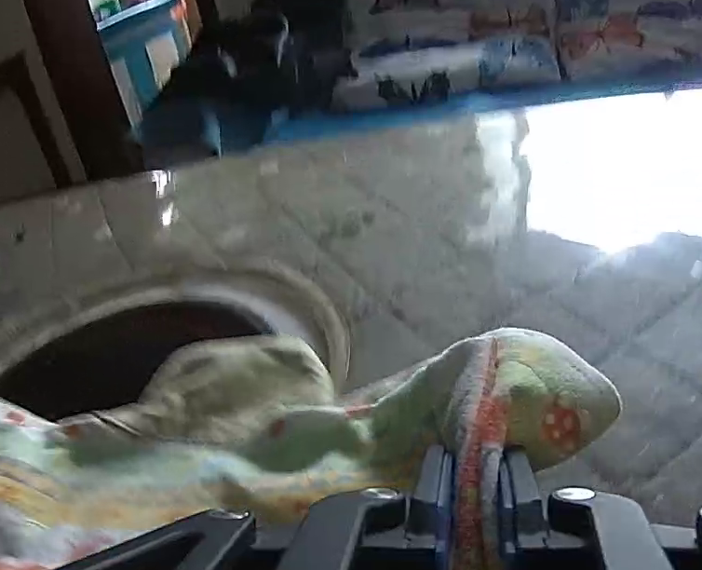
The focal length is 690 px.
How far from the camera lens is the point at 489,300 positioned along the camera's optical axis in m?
0.311

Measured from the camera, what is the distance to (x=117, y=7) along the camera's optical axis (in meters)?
3.712

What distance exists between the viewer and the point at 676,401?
0.223 meters

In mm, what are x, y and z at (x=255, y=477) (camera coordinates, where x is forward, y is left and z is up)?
(206, 30, -58)

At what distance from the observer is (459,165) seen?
0.456m

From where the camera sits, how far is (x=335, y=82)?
1825 mm

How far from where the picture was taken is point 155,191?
23.83 inches

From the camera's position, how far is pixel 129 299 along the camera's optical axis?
432 millimetres

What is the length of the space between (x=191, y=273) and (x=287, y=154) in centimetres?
18.4

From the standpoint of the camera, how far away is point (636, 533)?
7.8 centimetres

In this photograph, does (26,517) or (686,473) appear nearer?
(686,473)

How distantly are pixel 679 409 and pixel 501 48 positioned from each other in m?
1.581

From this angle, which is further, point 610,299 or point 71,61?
point 71,61

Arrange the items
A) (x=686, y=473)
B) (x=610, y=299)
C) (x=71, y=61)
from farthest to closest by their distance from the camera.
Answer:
1. (x=71, y=61)
2. (x=610, y=299)
3. (x=686, y=473)

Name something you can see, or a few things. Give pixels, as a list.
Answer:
- half-folded patterned garment [34, 489]

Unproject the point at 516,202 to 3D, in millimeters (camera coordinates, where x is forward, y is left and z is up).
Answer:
(388, -94, 48)

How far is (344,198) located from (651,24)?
4.709 feet

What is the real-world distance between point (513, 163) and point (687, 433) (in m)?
0.263
